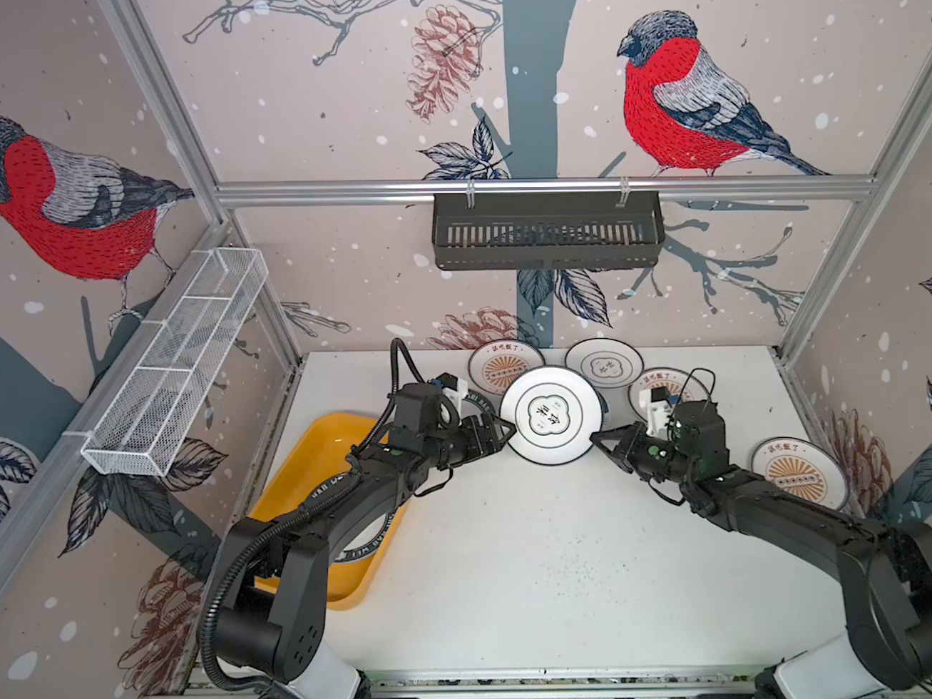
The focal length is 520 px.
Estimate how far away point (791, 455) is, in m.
1.040
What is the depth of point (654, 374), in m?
1.167
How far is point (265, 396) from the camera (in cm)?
117.8
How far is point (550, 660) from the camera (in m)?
0.810
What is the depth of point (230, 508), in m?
1.020
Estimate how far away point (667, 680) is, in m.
0.805
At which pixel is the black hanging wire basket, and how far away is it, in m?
(505, 235), 1.068 m
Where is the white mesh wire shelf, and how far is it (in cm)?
(211, 297), 89.3 cm
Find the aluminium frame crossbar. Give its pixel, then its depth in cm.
(491, 190), 93.8 cm
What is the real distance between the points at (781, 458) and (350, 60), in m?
1.044
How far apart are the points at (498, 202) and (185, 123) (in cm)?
52.2
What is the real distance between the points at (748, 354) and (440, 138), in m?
0.827
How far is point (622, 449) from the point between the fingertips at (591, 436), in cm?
10.7
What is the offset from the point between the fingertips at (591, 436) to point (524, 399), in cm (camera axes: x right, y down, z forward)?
-11.2, -6.3, 3.2
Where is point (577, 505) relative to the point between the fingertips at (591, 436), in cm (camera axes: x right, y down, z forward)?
-1.0, 13.7, 10.5
